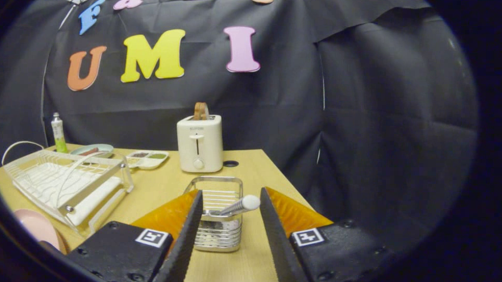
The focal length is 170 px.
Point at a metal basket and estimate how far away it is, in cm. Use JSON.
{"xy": [219, 228], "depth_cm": 15.1}
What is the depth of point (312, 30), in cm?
74.6
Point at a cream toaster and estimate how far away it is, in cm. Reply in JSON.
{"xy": [198, 132], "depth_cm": 41.8}
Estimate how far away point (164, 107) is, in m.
0.746
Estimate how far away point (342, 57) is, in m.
0.601
